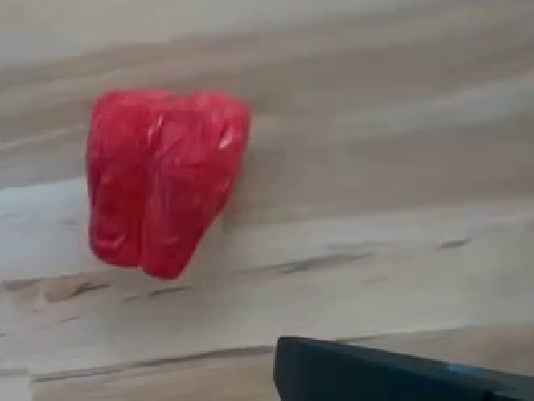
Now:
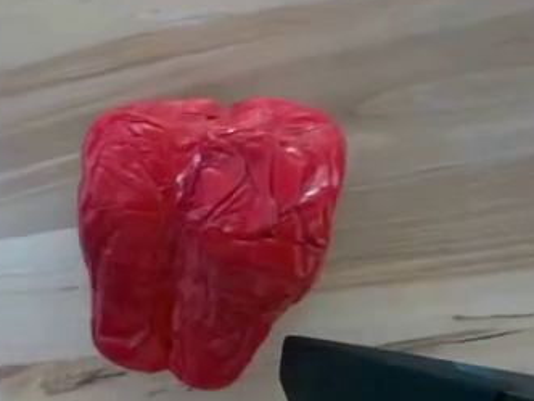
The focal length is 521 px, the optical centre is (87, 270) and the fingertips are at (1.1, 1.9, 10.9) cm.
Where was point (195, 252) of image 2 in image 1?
[157, 177]
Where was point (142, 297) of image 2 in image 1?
[124, 209]
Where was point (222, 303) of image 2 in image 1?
[173, 211]
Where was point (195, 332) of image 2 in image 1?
[156, 233]
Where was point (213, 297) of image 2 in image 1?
[168, 207]
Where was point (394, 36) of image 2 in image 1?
[290, 56]
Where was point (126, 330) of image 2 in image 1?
[112, 234]
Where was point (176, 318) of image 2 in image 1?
[144, 224]
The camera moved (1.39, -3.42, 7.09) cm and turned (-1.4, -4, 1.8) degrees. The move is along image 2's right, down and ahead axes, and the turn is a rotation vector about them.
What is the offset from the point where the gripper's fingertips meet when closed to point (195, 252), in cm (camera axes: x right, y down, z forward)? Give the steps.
Match in image 1: (157, 177)
Lens distortion: small
With the camera's turn undone = (157, 177) rotated by (1.4, 4, -1.8) degrees = (192, 160)
Parallax in y = 160 − 252 = -92 px
Pixels from centre = 160 − 270 = -110 px
Depth = (focal length × move down − pixels from centre × move ahead) / parallax = (521 × (-3.42) − (-110) × 7.09) / (-92) = (-1781.82 − (-779.9)) / (-92) = -1001.92 / (-92) = 10.9 cm
Right of the camera = (x − centre x) × depth / focal length = (195 − 87) × 10.9 / 521 = 2.3 cm
Down from the camera = (y − centre y) × depth / focal length = (252 − 270) × 10.9 / 521 = -0.4 cm
From the fingertips = (right, down, depth) − fingertips = (2.3, -0.4, 10.9) − (1.1, 1.9, 10.9) = (1.2, -2.3, 0.0) cm
If I closed now, would that point be between the fingertips? no
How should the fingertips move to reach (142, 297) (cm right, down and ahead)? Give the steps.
Match in image 1: (124, 209)
Lens distortion: small
With the camera's turn undone = (124, 209) rotated by (1.4, 4, -1.8) degrees = (159, 194)
Parallax in y = 194 − 297 = -103 px
Pixels from centre = 194 − 270 = -76 px
Depth = (focal length × move down − pixels from centre × move ahead) / parallax = (521 × (-3.42) − (-76) × 7.09) / (-103) = (-1781.82 − (-538.84)) / (-103) = -1242.98 / (-103) = 12.1 cm
Right of the camera = (x − centre x) × depth / focal length = (142 − 87) × 12.1 / 521 = 1.3 cm
Down from the camera = (y − centre y) × depth / focal length = (297 − 270) × 12.1 / 521 = 0.6 cm
From the fingertips = (right, down, depth) − fingertips = (1.3, 0.6, 12.1) − (1.1, 1.9, 10.9) = (0.2, -1.3, 1.2) cm
If I closed now, would that point be between the fingertips? maybe
